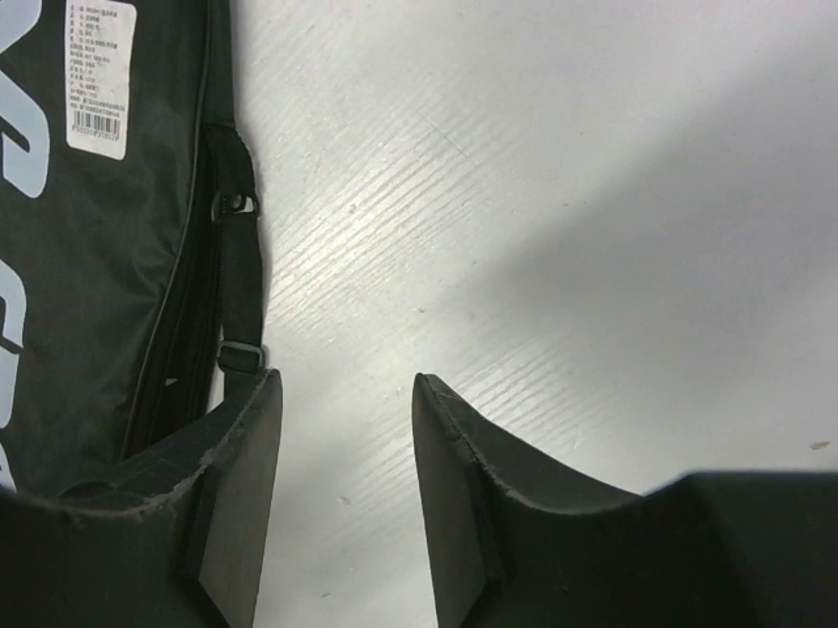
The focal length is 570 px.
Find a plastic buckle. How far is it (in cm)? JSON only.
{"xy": [242, 347], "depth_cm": 26.6}
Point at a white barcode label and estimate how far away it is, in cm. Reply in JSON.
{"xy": [100, 85], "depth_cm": 23.1}
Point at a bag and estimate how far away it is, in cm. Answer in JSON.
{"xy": [46, 160], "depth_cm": 25.2}
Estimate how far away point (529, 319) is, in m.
0.23
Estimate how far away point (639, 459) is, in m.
0.23
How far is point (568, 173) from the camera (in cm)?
21.0
